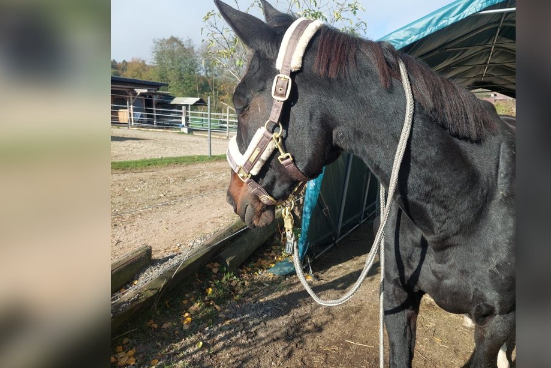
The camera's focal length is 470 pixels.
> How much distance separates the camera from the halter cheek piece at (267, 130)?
4.5 feet
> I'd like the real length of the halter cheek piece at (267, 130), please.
1.7 feet
